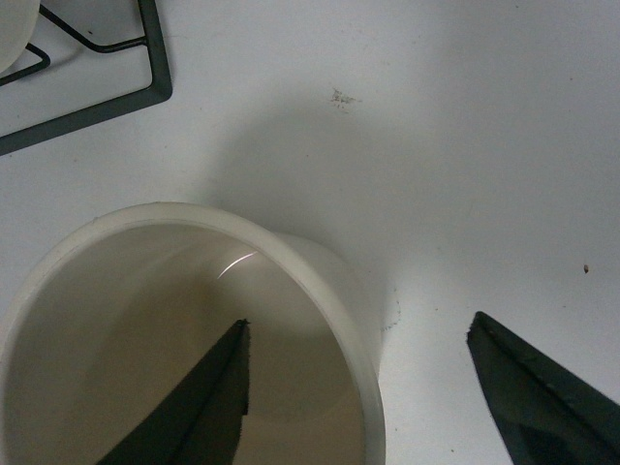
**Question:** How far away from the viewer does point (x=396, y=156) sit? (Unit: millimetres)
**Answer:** 160 millimetres

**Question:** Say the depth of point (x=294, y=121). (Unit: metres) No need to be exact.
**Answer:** 0.17 metres

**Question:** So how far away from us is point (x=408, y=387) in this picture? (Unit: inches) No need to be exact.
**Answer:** 6 inches

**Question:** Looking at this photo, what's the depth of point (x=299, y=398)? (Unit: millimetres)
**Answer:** 165 millimetres

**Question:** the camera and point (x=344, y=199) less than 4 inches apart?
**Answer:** no

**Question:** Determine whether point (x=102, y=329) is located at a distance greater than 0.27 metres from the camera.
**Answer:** no

